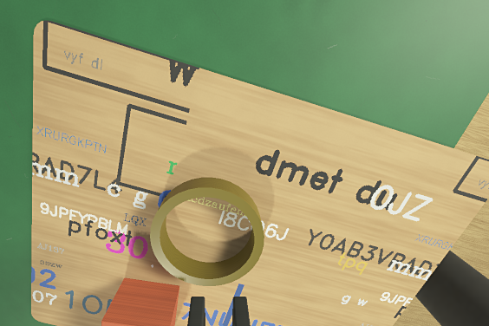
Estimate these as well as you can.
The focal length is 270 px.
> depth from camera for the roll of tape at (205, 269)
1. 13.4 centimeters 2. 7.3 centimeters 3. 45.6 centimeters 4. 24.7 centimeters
4
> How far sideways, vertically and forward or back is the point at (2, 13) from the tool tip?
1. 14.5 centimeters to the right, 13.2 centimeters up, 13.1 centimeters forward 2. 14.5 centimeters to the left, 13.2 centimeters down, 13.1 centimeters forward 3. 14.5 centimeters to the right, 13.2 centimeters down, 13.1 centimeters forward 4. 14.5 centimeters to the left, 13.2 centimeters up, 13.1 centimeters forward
4
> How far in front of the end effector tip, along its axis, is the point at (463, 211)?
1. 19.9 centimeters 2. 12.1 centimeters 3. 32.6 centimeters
2
